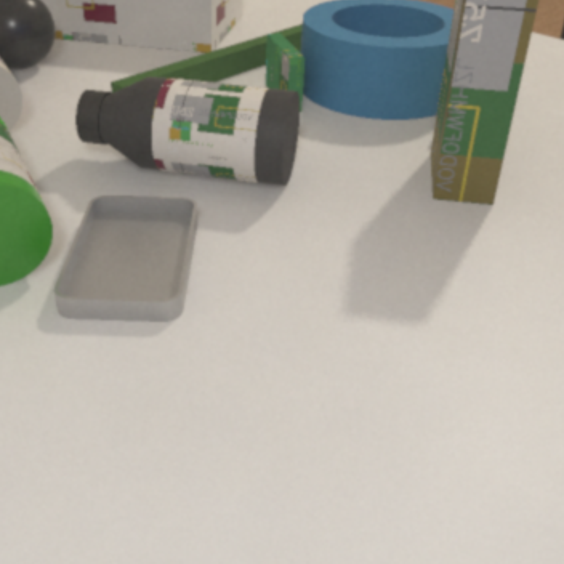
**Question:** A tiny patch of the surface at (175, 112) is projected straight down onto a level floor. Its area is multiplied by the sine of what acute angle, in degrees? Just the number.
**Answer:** 41

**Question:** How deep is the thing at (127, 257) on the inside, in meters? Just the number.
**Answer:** 0.01

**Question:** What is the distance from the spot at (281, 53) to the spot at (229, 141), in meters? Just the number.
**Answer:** 0.13

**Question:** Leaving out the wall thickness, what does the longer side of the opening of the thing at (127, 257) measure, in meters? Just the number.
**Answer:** 0.09

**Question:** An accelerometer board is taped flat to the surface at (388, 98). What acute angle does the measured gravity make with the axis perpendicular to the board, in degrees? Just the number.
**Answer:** 90

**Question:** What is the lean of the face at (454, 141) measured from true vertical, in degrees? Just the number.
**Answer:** 0

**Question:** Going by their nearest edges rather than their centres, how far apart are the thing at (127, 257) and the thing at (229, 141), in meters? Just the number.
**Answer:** 0.03

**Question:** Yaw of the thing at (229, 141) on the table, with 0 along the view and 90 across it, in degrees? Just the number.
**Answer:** 81

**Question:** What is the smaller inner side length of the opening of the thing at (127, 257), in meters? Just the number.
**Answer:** 0.05

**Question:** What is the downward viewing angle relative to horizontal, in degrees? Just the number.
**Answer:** 35

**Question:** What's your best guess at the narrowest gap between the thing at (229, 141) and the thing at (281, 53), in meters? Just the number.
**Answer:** 0.07

